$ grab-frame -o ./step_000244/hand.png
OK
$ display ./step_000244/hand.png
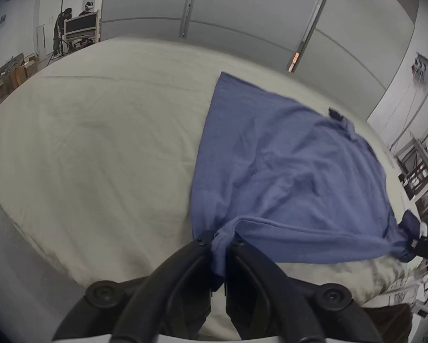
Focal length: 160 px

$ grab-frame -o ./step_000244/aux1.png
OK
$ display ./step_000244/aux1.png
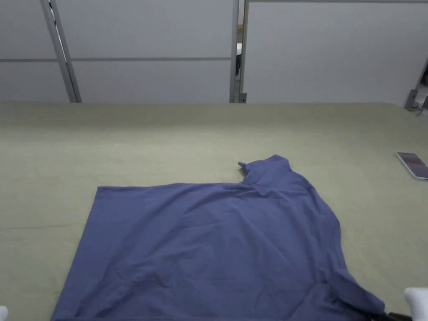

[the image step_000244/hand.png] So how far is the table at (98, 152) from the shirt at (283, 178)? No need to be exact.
Looks like 0.25 m.
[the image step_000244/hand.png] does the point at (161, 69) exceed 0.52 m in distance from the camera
No
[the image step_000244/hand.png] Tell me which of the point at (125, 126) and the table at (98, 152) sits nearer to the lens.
The table at (98, 152) is nearer.
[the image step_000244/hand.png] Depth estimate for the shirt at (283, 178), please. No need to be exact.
Its depth is about 0.19 m.
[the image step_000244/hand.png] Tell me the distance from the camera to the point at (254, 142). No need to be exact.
Looks like 0.22 m.
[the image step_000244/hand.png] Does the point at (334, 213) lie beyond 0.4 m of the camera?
No
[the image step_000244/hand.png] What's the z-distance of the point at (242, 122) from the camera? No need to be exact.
0.27 m or so.
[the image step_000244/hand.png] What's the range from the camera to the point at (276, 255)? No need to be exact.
The depth is 0.15 m.
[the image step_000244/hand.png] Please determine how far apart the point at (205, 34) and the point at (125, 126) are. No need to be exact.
That's roughly 1.35 m.
